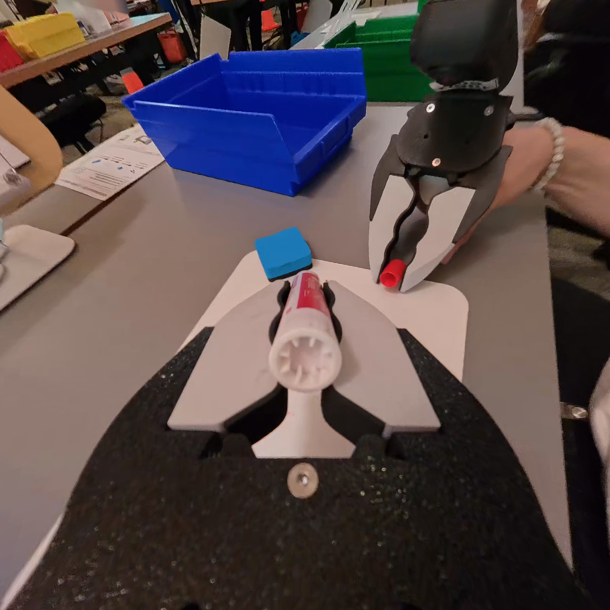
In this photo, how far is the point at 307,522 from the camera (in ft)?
0.143

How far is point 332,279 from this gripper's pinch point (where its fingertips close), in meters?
0.120

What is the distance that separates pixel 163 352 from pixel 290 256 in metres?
0.150

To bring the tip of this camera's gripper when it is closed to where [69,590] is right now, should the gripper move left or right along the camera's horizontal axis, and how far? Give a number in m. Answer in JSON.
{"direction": "left", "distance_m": 0.034}

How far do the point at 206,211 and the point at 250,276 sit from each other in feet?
0.502

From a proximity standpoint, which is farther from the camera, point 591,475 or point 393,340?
point 591,475

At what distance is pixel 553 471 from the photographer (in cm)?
15.3

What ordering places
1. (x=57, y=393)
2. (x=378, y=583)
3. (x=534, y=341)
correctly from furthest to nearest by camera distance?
1. (x=57, y=393)
2. (x=534, y=341)
3. (x=378, y=583)

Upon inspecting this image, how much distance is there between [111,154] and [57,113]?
1790 mm

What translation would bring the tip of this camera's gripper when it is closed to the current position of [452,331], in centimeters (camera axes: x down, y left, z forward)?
(3.2, -12.2, 6.8)

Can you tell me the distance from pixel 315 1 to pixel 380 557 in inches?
177.60

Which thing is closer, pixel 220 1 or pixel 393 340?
pixel 393 340

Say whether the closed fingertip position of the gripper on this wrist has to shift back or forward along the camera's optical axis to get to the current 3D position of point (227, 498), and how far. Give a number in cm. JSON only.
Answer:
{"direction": "back", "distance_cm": 9.7}

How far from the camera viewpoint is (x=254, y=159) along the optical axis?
1.077 ft

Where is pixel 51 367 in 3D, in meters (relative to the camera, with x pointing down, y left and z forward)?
(0.060, 0.242, 0.245)

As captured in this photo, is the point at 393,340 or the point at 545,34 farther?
the point at 545,34

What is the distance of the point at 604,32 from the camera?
1.788 ft

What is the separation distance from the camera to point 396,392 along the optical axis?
0.070m

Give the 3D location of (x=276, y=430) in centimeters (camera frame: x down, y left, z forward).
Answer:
(9.1, 2.0, 18.5)

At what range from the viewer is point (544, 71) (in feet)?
2.090

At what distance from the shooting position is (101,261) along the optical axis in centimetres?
33.0

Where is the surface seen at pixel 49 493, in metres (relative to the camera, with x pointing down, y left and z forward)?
(0.135, 0.183, 0.183)

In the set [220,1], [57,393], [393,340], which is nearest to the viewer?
[393,340]

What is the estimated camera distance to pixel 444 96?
0.633 ft

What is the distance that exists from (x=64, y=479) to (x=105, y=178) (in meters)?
0.491

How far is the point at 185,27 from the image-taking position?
2.838 meters

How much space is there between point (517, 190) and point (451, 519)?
10.65 inches
